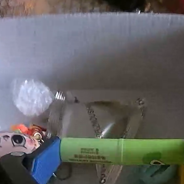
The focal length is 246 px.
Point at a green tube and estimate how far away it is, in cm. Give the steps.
Location: (122, 150)
Edges: (123, 165), (123, 138)
Size in pixels = 165 - 138 = 27 px
True size: about 1.6 cm
Distance from the camera = focal length * true size / size in pixels = 246 * 1.6 / 27 = 14.6 cm
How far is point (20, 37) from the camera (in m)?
0.24
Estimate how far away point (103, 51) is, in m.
0.26
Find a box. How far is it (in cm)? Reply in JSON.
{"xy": [93, 50], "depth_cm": 25.5}
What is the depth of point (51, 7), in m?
0.42
